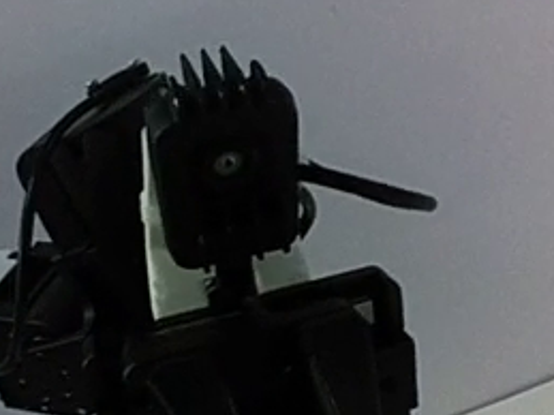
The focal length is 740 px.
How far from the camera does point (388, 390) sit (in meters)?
0.236

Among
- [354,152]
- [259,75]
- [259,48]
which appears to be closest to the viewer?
[259,75]

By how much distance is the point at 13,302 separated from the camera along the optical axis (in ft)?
1.077

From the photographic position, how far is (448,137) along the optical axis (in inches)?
24.98

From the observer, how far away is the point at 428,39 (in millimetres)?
600

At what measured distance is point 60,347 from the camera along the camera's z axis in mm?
302

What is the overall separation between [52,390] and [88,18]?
328 millimetres

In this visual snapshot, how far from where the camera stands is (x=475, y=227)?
670 millimetres

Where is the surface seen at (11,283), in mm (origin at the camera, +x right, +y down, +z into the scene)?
(-130, 36, 344)

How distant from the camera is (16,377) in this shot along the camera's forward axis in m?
0.319

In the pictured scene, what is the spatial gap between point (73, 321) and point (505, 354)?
0.547 metres

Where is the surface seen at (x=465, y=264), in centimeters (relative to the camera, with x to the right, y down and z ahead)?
(17.9, 5.2, 68.2)

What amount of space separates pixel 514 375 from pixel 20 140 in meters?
0.545

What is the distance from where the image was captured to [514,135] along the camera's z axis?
64.4 centimetres

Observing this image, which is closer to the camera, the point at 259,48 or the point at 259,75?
the point at 259,75

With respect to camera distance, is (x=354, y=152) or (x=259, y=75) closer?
(x=259, y=75)

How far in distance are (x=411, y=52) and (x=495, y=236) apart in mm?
198

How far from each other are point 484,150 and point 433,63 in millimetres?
97

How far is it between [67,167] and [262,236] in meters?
0.109

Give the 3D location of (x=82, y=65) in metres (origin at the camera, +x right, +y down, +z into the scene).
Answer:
(-0.152, -0.113, 0.559)

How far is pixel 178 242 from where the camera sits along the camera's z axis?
18.7 centimetres

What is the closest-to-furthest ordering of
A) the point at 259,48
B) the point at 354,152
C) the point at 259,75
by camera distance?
the point at 259,75 → the point at 259,48 → the point at 354,152
